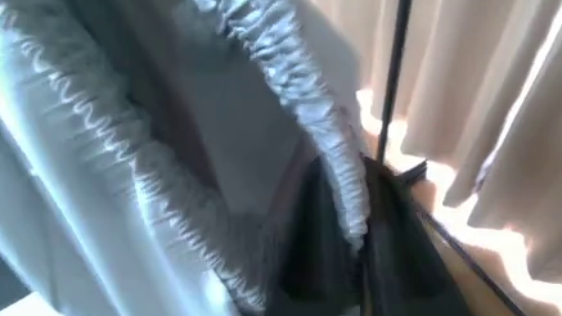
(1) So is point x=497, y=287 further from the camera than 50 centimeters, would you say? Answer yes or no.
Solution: Yes.
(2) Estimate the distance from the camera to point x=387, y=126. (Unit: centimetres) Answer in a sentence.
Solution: The depth is 100.1 centimeters.
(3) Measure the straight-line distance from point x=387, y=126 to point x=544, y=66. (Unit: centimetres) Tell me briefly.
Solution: Around 41.9 centimeters, point to point.
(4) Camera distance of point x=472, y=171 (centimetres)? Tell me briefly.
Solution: About 89.4 centimeters.
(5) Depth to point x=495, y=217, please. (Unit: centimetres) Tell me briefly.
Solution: Approximately 94.1 centimeters.
